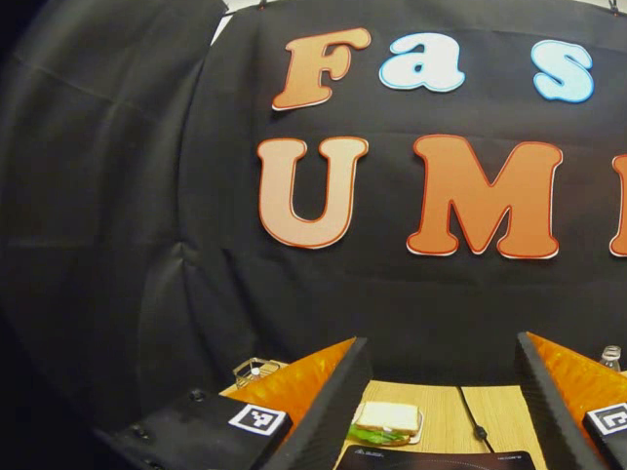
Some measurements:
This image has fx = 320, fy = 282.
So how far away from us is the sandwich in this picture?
The depth is 455 millimeters.
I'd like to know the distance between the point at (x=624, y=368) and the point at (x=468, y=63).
Best guess: 1001 millimeters.
